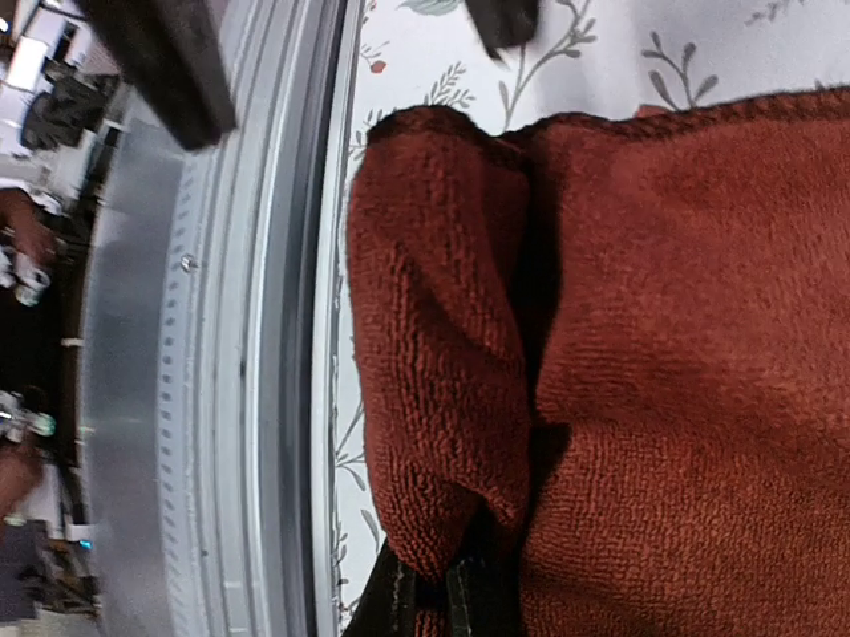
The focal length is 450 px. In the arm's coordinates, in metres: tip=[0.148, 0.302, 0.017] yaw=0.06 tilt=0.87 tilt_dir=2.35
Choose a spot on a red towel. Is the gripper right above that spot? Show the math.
Red towel: pixel (627, 288)
Going straight down, the gripper lands at: (464, 533)
Gap right in the picture ≈ 0.047 m
Gap up in the picture ≈ 0.050 m
Picture right, in the arm's axes = (cos(yaw), sin(yaw)) = (cos(0.06), sin(0.06)) = (0.998, 0.060)
Picture up, in the arm's axes = (-sin(yaw), cos(yaw)) = (-0.060, 0.998)
Move = gap right · picture right + gap up · picture up = 0.047 · (0.998, 0.060) + 0.050 · (-0.060, 0.998) = (0.044, 0.053) m
Goal = tip + move = (0.148, 0.302) + (0.044, 0.053) = (0.192, 0.355) m
Length of the move = √(0.044² + 0.053²) = 0.069 m
Lined up (within 0.02 m)? 0.069 ≥ 0.02, so no
